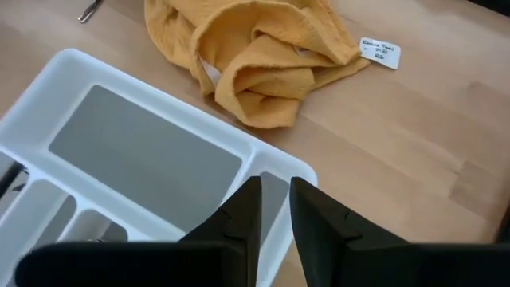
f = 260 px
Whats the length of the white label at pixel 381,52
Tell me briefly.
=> My estimate is 2.0 inches.
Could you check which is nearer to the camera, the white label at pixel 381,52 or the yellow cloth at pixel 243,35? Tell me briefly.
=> The yellow cloth is closest.
